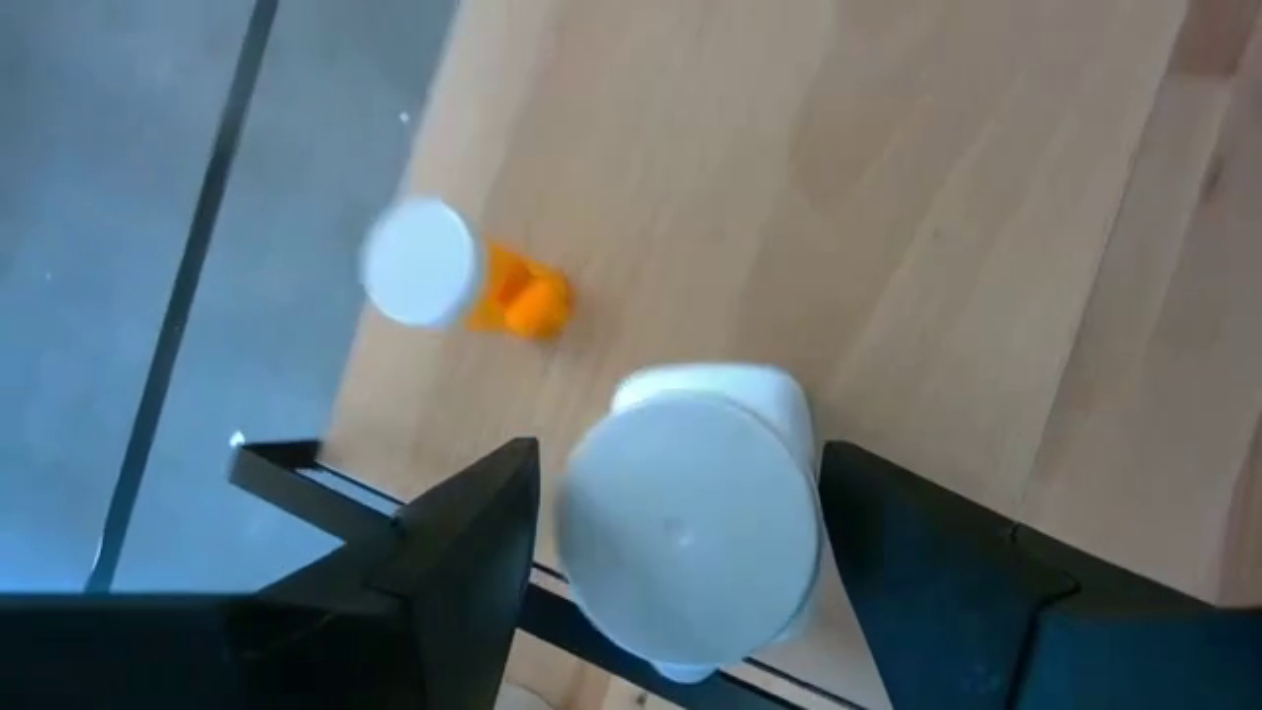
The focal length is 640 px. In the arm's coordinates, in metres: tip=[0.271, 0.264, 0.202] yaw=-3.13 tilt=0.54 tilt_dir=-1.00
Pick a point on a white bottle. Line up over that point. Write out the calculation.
White bottle: pixel (691, 521)
Where the gripper would land: (694, 471)
Offset right in the picture ≈ 0.004 m
Offset up in the picture ≈ -0.005 m
Picture right, in the arm's axes = (cos(yaw), sin(yaw)) = (cos(-3.13), sin(-3.13)) = (-1.000, -0.012)
Picture up, in the arm's axes = (-sin(yaw), cos(yaw)) = (0.012, -1.000)
Move = offset right · picture right + offset up · picture up = 0.004 · (-1.000, -0.012) + (-0.005) · (0.012, -1.000) = (-0.004, 0.005) m
Target = tip + move = (0.271, 0.264) + (-0.004, 0.005) = (0.267, 0.269) m
Length of the move = √((-0.004)² + 0.005²) = 0.006 m
Lined up before moving (within 0.02 m)? 0.006 < 0.02, so yes
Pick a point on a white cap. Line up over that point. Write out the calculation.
White cap: pixel (450, 273)
Where the gripper would land: (694, 471)
Offset right in the picture ≈ -0.052 m
Offset up in the picture ≈ 0.040 m
Picture right, in the arm's axes = (cos(yaw), sin(yaw)) = (cos(-3.13), sin(-3.13)) = (-1.000, -0.012)
Picture up, in the arm's axes = (-sin(yaw), cos(yaw)) = (0.012, -1.000)
Move = offset right · picture right + offset up · picture up = -0.052 · (-1.000, -0.012) + 0.040 · (0.012, -1.000) = (0.052, -0.039) m
Target = tip + move = (0.271, 0.264) + (0.052, -0.039) = (0.323, 0.225) m
Length of the move = √(0.052² + (-0.039)²) = 0.065 m
Lined up before moving (within 0.02 m)? 0.065 ≥ 0.02, so no
